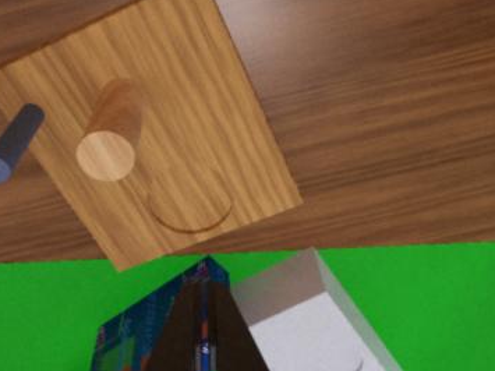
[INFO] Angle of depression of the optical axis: 56 degrees
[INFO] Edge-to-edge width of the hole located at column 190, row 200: 4.2 cm
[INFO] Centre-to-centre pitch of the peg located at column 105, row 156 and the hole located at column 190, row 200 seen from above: 6.1 cm
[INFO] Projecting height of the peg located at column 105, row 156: 5.0 cm
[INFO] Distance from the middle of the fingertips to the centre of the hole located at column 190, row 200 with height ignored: 5.5 cm
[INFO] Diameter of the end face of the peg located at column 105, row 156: 2.0 cm
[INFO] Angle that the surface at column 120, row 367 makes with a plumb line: 0 degrees
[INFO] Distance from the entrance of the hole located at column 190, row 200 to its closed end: 0.3 cm
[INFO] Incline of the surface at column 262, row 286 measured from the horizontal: 90 degrees
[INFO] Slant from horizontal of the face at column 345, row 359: 0 degrees
